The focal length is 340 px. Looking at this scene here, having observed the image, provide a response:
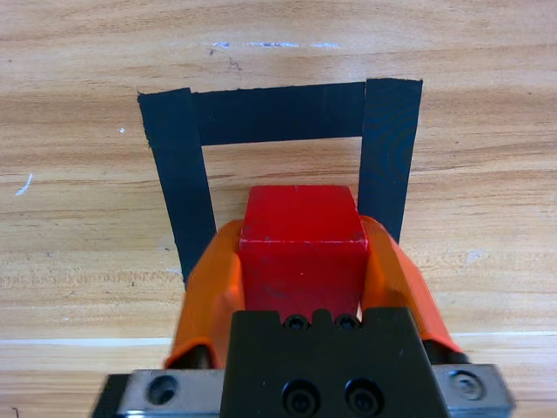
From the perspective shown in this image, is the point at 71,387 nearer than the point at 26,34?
No

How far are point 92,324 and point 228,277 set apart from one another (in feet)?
0.423

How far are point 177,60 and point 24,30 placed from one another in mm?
52

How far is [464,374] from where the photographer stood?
0.070m

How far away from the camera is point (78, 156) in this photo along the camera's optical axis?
0.452ft

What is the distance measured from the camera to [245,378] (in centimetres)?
6.1

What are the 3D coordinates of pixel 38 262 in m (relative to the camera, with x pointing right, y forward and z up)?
(-0.117, 0.166, -0.025)

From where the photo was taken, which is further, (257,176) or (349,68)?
(257,176)

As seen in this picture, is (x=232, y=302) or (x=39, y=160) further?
(x=39, y=160)

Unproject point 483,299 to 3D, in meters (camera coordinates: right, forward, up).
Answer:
(0.103, 0.170, -0.044)

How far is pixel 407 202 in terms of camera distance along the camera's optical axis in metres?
0.144

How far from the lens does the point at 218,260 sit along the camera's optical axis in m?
0.110

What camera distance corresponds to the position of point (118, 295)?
0.175 m

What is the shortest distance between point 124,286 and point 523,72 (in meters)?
0.192

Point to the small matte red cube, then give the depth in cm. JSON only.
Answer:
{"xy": [303, 246], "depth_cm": 11.0}

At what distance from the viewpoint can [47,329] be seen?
190 mm

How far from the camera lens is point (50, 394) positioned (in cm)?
22.1

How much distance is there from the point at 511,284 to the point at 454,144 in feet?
0.273
